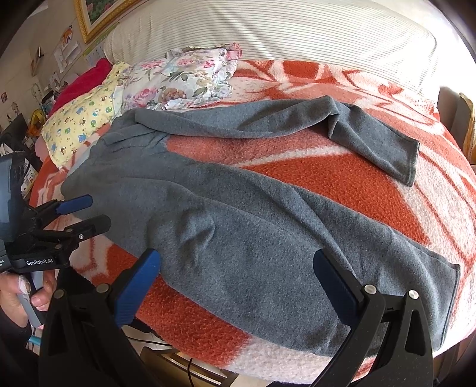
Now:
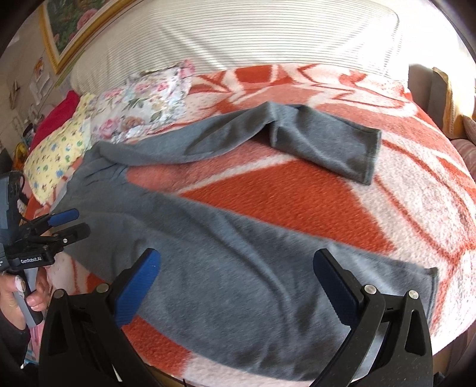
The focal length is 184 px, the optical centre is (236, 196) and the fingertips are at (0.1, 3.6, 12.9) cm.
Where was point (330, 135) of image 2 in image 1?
[377, 137]
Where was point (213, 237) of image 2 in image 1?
[283, 213]
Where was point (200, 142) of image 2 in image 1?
[255, 122]
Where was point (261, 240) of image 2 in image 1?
[334, 219]
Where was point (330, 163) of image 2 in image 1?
[380, 162]
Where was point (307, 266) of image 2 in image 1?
[372, 247]
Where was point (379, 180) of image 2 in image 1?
[416, 184]
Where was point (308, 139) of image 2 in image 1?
[360, 137]
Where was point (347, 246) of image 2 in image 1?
[399, 233]
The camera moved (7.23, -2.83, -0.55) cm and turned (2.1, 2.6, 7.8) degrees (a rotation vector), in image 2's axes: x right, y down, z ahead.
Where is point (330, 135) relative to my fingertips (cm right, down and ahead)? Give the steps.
In image 1: (377, 137)
Lens distortion: too large to triangulate
Estimated depth ≈ 26.6 cm
Right of the camera ≈ 15.6 cm
Down from the camera ≈ -10.2 cm
Offset = (right, down, depth) - fingertips = (15.6, -10.2, 26.6) - (0.1, 3.6, 12.9) = (15.5, -13.8, 13.7) cm
Between the fingers? no
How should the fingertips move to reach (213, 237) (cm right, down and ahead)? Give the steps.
In image 1: (283, 213)
Lens distortion: small
Corrected for the turn = (283, 213) rotated by (-2.1, -2.6, -7.8) degrees = (277, 214)
Shift in x = 277 - 213 = 64 px
Pixels from centre = 277 - 236 = 41 px
Depth = (focal length * move right - pixels from centre * move ahead) / shift = (184 * 7.23 - 41 * (-0.55)) / 64 = (1330.32 - (-22.55)) / 64 = 1352.87 / 64 = 21.1 cm
Right of the camera = (x - centre x) * depth / focal length = (213 - 236) * 21.1 / 184 = -2.6 cm
Down from the camera = (y - centre y) * depth / focal length = (237 - 196) * 21.1 / 184 = 4.7 cm
Offset = (right, down, depth) - fingertips = (-2.6, 4.7, 21.1) - (0.1, 3.6, 12.9) = (-2.7, 1.1, 8.2) cm
Between the fingers? no
